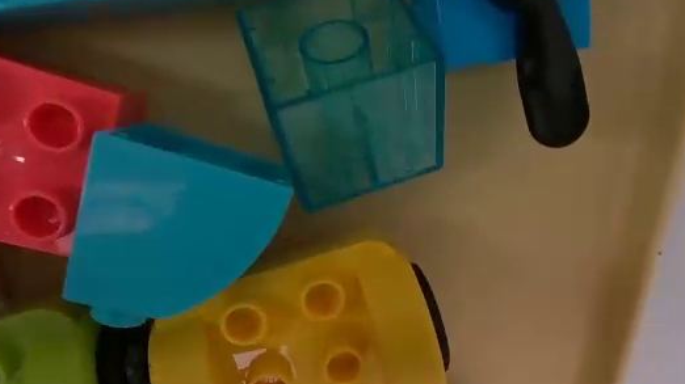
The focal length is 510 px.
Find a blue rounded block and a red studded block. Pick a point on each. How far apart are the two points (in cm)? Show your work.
Blue rounded block: at (171, 224), depth ≈ 9.1 cm
Red studded block: at (47, 151), depth ≈ 9.2 cm
Difference across the image ≈ 2.7 cm
Depth difference = 9.2 - 9.1 = 0.1 cm
Distance = √(difference across the image² + depth difference²) = √(2.7² + 0.1²) = 2.7 cm
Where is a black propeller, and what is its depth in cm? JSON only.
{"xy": [551, 75], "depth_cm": 9.8}
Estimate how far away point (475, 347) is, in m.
0.147
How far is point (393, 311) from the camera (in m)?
0.111
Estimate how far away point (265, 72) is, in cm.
10.1
